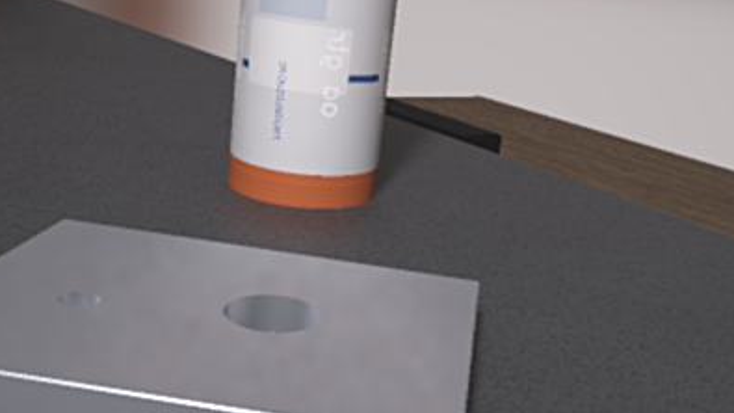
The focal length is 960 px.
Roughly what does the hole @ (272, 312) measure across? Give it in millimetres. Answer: 26
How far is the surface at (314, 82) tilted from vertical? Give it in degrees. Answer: 0
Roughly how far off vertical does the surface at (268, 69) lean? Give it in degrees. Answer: 0
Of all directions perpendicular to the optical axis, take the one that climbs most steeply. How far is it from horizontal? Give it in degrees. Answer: 74
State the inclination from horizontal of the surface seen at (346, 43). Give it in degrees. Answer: 90
